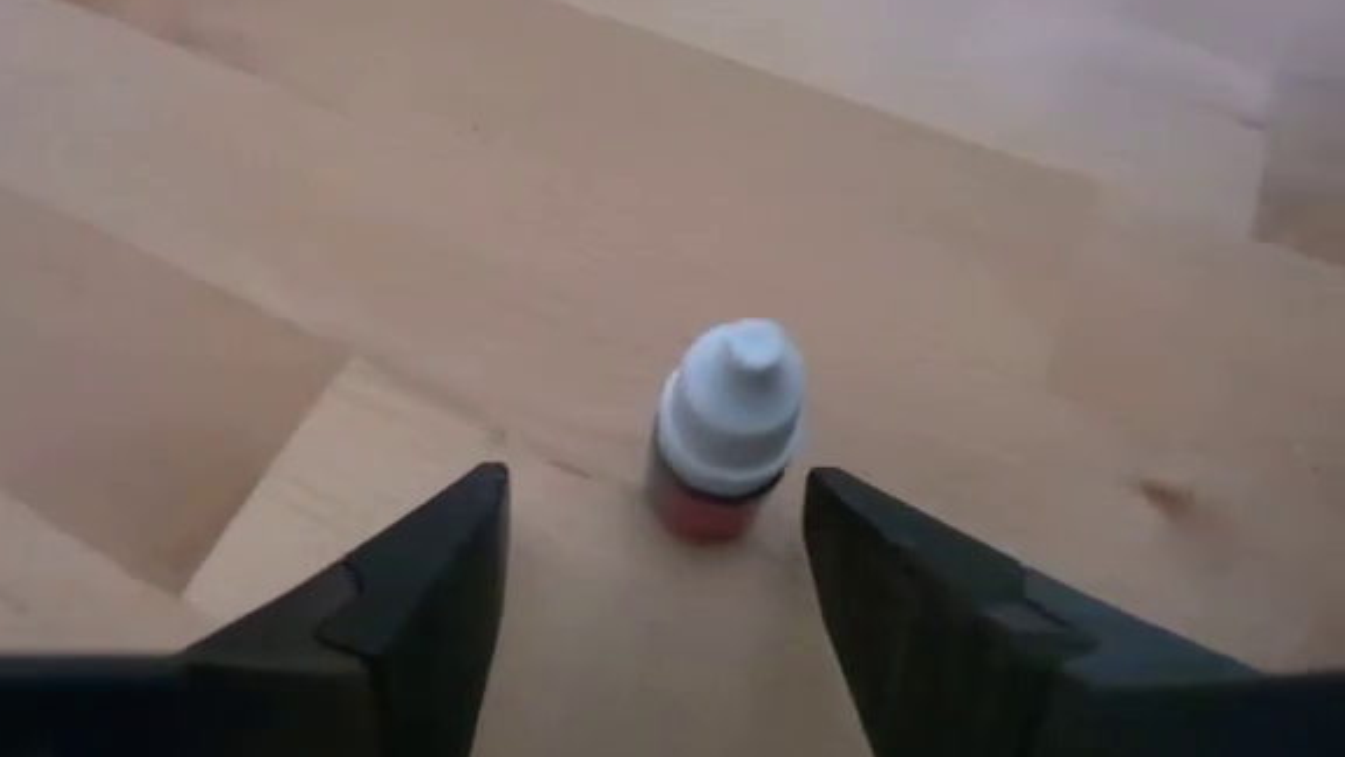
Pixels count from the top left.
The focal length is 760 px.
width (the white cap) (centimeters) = 1.8
